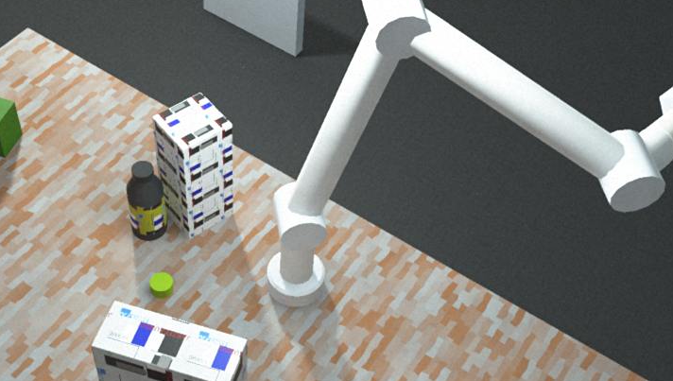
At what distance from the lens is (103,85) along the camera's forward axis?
65.06 inches

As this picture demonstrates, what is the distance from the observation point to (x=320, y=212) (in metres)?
1.285

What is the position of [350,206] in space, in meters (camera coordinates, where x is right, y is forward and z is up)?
(0.035, 2.580, -0.041)

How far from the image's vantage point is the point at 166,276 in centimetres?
140.7

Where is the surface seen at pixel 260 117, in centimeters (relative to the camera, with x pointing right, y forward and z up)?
(-20.6, 275.1, 19.7)

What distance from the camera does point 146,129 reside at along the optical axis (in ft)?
5.249

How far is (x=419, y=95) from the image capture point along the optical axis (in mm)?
2847

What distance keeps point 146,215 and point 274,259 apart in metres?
0.188

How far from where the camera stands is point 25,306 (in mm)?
1383

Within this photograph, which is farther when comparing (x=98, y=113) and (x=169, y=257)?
(x=98, y=113)

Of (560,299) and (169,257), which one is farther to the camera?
(560,299)

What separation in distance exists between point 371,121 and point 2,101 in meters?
1.387

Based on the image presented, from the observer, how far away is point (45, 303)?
1.389m

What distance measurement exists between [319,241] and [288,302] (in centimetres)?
13.4

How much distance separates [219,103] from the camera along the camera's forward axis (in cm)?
277.4

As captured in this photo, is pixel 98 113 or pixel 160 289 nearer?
pixel 160 289

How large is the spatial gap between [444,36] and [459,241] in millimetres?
1518
